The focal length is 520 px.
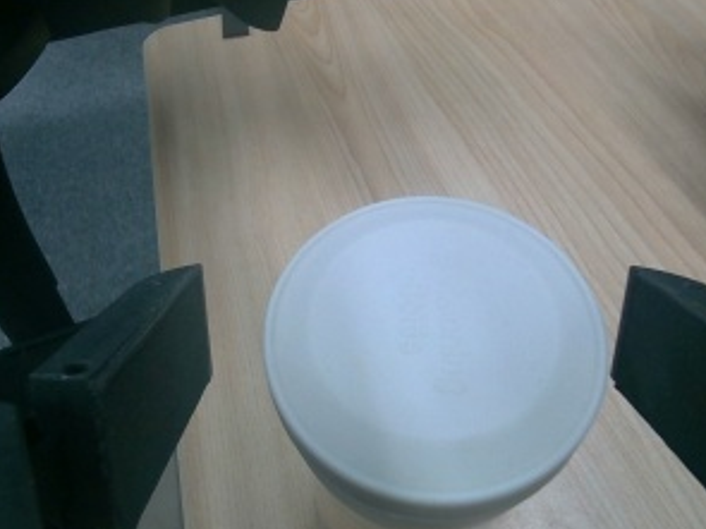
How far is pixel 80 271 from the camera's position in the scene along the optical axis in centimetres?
112.1

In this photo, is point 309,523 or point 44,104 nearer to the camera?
point 309,523

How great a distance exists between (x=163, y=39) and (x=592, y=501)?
0.43 metres

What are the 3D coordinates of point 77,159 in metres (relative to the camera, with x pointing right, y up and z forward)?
(-0.707, 0.271, 1.350)

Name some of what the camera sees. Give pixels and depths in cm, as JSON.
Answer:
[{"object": "white-capped jar", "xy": [434, 357], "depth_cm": 9.2}]

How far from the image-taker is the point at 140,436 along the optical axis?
0.233 ft

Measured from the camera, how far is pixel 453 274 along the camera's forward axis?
0.10m

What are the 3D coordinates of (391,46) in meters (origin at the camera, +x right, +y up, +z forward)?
(0.029, 0.165, 0.392)

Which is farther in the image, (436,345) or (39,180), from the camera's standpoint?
(39,180)

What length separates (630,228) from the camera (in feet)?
0.88

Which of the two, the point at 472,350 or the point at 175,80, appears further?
the point at 175,80

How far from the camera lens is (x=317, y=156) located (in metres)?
0.32

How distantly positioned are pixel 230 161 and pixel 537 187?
7.21 inches

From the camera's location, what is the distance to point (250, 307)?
257 millimetres

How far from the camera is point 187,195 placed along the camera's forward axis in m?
0.31

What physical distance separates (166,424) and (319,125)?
285 millimetres

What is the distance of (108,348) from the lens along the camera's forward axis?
0.07m

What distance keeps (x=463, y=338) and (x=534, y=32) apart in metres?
0.38
